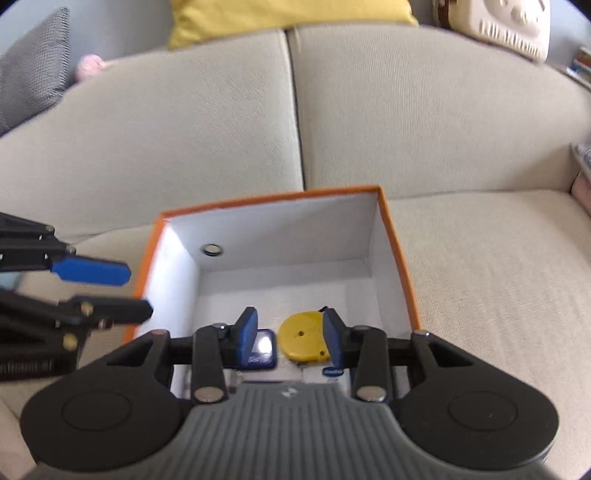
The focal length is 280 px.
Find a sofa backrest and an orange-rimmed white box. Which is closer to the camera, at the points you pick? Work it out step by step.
Sofa backrest: at (423, 110), depth: about 34.0 cm
Orange-rimmed white box: at (308, 250), depth: about 30.6 cm
Compare the depths: 30.6 < 34.0
Answer: orange-rimmed white box
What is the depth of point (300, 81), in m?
0.329
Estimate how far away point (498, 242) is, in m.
0.325
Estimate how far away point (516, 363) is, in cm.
21.4
